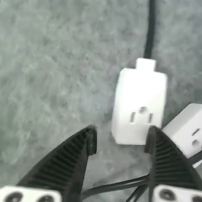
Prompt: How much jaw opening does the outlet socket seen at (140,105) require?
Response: Roughly 3.4 cm

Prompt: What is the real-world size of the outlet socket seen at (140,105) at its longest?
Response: Roughly 5.8 cm

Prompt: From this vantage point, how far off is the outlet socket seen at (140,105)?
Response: Roughly 12.4 cm

